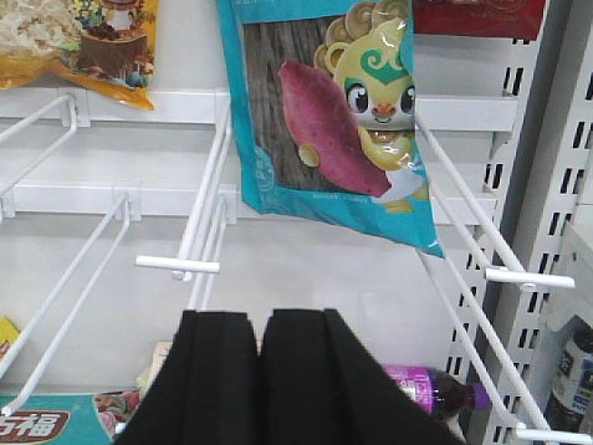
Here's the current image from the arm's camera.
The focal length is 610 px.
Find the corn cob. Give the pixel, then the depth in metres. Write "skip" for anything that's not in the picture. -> skip
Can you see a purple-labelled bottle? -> yes
